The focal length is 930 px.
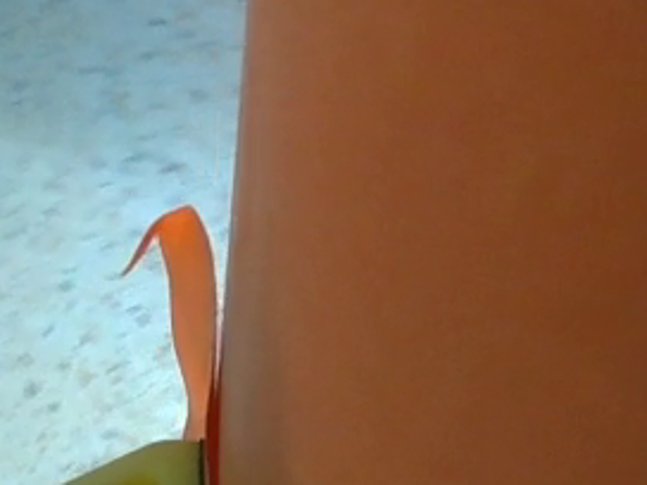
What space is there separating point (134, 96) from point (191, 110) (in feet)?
0.06

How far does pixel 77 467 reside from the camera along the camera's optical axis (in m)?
0.26

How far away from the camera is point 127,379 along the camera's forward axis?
0.23 m

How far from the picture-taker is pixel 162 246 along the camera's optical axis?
0.631 feet

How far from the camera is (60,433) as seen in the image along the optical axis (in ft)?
0.85

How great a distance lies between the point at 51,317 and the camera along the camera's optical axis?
0.792ft

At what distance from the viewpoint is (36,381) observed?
25.8 centimetres

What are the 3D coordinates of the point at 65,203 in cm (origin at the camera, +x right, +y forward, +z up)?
(-6.2, 21.9, 0.9)

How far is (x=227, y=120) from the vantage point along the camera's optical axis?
17.5 centimetres

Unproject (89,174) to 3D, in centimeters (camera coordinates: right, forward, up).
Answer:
(-5.4, 20.9, 1.6)

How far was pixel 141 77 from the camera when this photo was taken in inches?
7.33

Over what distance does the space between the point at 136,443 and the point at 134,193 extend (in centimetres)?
7.0

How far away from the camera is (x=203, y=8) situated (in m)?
0.17

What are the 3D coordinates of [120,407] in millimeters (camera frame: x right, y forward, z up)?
(-51, 234, -41)
